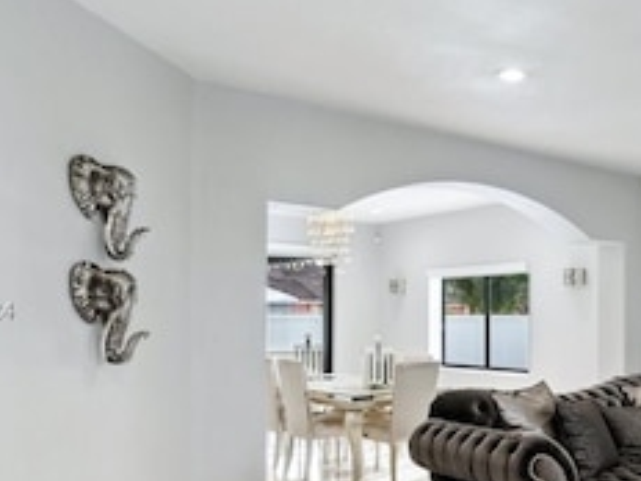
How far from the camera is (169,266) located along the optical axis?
4034 mm

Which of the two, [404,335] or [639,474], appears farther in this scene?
[404,335]

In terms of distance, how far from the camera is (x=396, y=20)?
3259mm

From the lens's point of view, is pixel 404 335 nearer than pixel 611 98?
No

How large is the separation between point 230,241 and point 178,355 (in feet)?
2.19

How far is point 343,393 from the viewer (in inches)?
240

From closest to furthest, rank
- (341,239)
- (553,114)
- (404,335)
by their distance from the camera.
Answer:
(553,114), (341,239), (404,335)

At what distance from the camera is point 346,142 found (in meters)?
4.69

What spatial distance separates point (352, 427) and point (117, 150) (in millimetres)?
3105

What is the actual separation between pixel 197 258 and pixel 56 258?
3.33 ft

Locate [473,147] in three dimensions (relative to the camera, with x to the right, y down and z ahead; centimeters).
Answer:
(112, -67, 521)

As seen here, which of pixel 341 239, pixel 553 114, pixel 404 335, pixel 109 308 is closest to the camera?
pixel 109 308

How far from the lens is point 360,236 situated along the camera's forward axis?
32.4 ft

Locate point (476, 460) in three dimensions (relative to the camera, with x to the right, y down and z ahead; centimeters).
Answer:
(78, 111, 352)

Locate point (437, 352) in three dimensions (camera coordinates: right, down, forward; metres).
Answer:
(1.48, 1.40, 8.97)

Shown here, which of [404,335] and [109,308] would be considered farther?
[404,335]

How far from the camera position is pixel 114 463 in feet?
11.5

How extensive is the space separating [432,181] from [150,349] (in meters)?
2.13

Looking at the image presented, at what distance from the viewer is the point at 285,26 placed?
11.4ft

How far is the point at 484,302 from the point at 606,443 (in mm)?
4492

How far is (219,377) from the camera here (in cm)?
419

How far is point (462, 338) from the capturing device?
28.3ft

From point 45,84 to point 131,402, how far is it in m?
1.39
